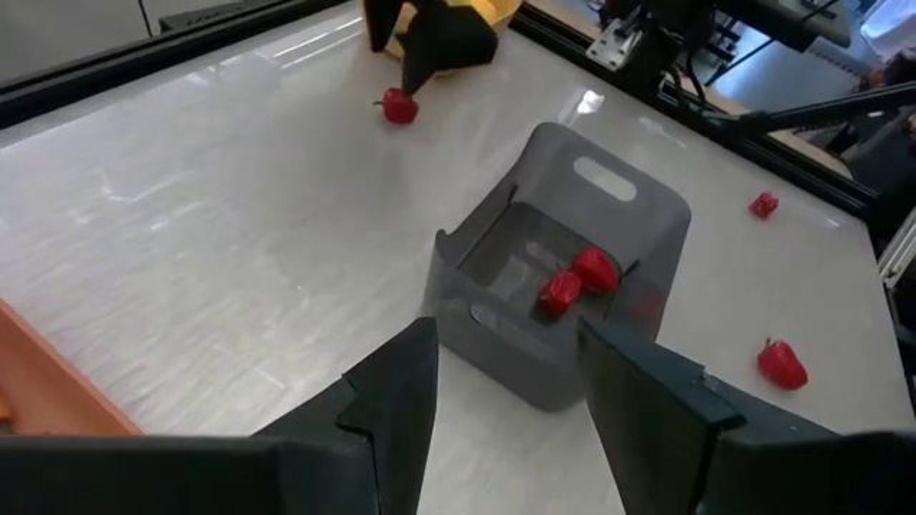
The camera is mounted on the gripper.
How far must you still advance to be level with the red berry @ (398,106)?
~0.367 m

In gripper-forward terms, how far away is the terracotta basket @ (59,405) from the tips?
~0.089 m

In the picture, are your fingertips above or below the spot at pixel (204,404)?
above

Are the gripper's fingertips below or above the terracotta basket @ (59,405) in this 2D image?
above

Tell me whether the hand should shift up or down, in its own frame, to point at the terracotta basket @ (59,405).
down

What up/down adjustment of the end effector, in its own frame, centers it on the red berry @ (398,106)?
0.045 m up

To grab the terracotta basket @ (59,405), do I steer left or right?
left

